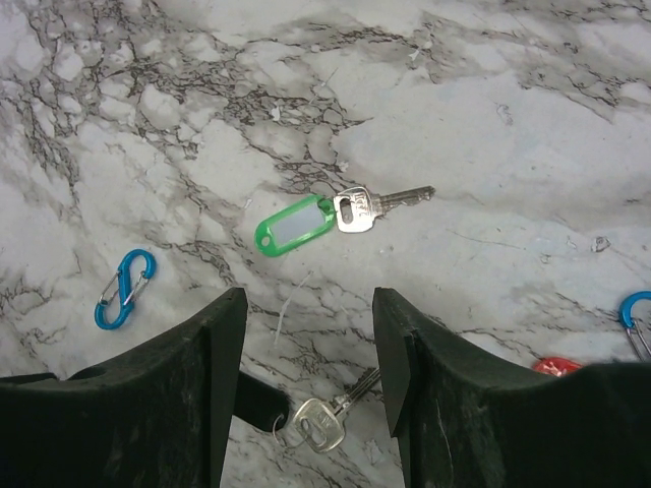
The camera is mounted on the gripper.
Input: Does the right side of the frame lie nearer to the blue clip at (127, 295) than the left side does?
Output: no
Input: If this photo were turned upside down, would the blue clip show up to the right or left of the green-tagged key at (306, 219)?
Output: right
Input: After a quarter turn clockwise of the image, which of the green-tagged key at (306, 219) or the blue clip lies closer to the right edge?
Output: the green-tagged key
